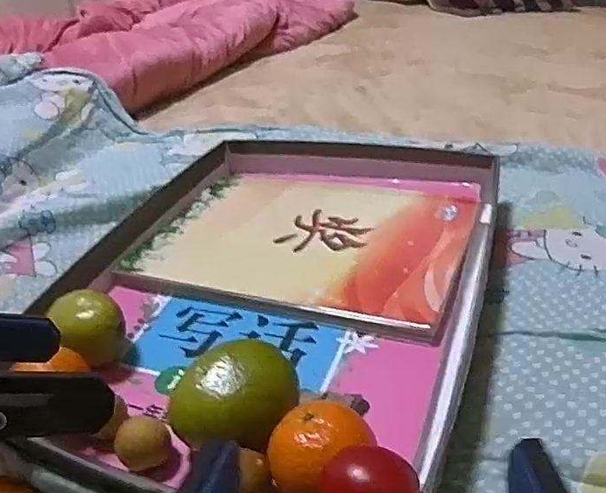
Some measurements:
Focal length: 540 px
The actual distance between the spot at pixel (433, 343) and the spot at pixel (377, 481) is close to 11.6 cm.
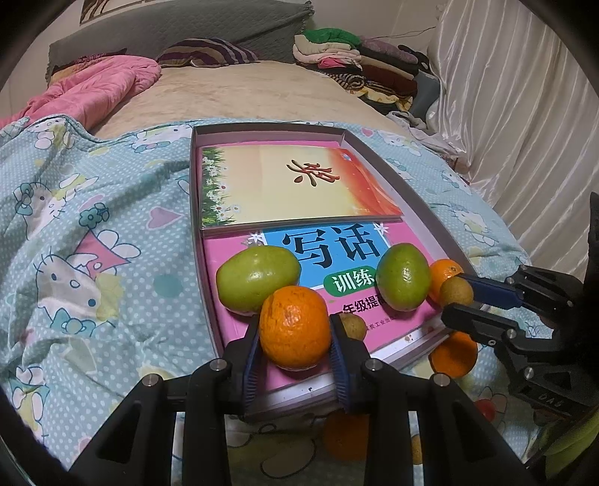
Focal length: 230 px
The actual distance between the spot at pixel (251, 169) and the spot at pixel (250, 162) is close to 1.6 cm.
